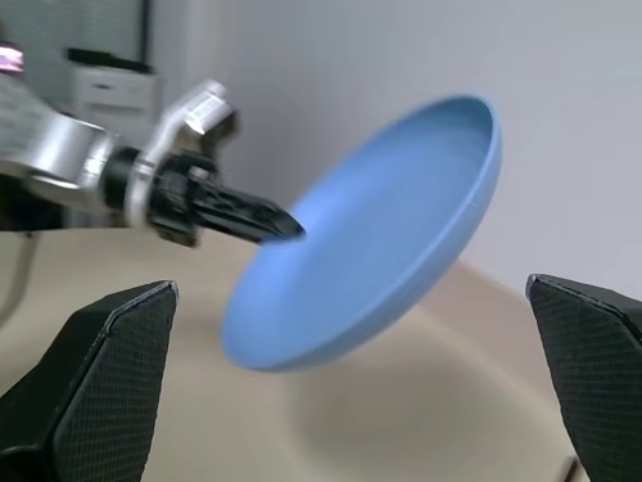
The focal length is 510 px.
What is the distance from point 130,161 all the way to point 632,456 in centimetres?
34.7

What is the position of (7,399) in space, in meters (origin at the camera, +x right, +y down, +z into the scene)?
(-0.040, 0.020, 0.062)

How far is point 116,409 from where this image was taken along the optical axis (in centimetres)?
7.0

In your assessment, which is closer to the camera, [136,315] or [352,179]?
[136,315]

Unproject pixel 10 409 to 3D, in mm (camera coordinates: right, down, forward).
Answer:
(-38, 21, 59)

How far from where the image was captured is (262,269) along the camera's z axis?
400 mm

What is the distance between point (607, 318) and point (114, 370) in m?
0.073

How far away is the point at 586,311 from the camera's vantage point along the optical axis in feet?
0.271

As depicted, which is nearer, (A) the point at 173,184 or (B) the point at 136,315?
(B) the point at 136,315

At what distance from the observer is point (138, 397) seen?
7.8 cm

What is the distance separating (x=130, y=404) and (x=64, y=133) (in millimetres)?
321

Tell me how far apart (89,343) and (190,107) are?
33.1 centimetres

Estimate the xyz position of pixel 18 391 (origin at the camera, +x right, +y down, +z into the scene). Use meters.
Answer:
(-0.039, 0.019, 0.062)

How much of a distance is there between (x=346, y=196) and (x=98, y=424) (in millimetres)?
354

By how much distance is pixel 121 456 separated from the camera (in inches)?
2.76

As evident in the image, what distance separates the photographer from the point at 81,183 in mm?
344

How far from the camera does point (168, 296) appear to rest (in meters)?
0.097

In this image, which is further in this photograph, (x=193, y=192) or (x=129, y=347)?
(x=193, y=192)

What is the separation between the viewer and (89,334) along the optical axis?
7.1cm

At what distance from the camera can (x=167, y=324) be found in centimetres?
9.8
